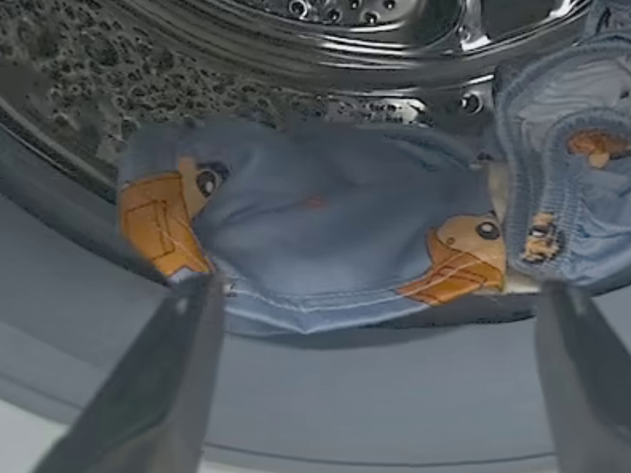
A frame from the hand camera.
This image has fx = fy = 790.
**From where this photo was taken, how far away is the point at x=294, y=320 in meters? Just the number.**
0.287

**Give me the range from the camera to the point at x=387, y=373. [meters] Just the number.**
0.291

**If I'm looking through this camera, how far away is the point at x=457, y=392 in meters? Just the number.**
0.283

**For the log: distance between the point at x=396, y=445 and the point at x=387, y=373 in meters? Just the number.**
0.027

